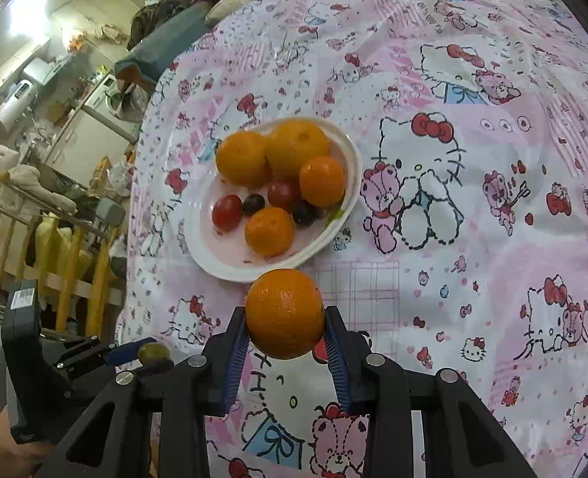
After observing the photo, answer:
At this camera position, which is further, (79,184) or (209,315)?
(79,184)

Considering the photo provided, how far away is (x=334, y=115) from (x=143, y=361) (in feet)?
1.050

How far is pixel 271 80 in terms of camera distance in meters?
0.345

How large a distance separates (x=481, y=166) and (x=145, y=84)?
613 millimetres

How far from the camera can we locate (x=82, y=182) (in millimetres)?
1629

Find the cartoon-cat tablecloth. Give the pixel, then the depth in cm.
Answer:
[479,224], 15.0 cm

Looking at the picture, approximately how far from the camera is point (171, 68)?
1.333 ft

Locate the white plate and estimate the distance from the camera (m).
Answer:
(223, 265), 0.228 m

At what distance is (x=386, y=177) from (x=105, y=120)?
2752 millimetres

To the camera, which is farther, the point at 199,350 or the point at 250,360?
the point at 199,350

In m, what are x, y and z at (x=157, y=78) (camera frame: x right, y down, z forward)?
(-0.299, -0.363, 0.413)

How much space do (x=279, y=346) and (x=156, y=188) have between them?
327mm

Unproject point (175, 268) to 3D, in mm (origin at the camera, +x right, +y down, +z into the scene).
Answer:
(-141, 34, 273)

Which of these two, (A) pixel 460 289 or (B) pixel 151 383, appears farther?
(A) pixel 460 289

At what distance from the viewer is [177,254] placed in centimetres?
27.6

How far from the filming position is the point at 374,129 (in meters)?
0.224

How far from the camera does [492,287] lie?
131 mm

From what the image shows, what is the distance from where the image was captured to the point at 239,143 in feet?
0.797

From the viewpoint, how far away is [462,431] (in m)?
0.040
